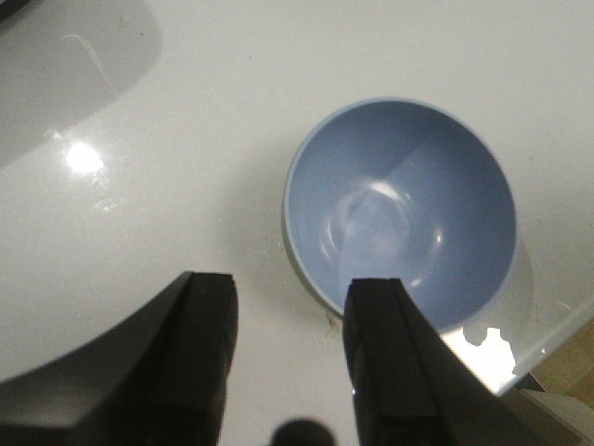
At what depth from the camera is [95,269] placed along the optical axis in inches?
11.98

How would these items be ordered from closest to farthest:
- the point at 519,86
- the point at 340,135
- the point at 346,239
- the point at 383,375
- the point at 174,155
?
1. the point at 383,375
2. the point at 340,135
3. the point at 346,239
4. the point at 174,155
5. the point at 519,86

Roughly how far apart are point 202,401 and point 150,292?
9.59 inches

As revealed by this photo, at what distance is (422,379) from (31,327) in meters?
0.293

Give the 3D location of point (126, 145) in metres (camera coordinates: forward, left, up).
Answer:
(0.327, 0.122, 0.041)

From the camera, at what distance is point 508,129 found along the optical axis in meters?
0.340

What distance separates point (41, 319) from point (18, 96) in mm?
161

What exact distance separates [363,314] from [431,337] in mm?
15

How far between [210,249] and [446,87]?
8.38 inches

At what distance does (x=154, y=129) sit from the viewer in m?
0.331

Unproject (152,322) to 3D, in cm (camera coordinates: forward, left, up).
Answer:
(8.8, 2.8, -2.3)

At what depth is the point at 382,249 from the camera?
0.297 m

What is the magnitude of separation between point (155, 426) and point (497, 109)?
1.104ft

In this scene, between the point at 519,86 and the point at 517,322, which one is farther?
the point at 519,86

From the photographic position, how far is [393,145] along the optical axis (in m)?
0.289

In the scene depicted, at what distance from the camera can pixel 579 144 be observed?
0.339 m

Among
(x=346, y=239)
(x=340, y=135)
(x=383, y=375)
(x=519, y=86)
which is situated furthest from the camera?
(x=519, y=86)

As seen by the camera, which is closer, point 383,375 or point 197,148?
point 383,375

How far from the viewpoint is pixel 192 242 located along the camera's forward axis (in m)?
0.311

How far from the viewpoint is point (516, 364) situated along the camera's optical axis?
11.80 inches

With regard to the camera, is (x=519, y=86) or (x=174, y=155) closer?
(x=174, y=155)

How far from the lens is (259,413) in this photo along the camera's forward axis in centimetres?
28.6

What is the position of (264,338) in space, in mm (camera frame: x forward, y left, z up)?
(297, 22, -89)
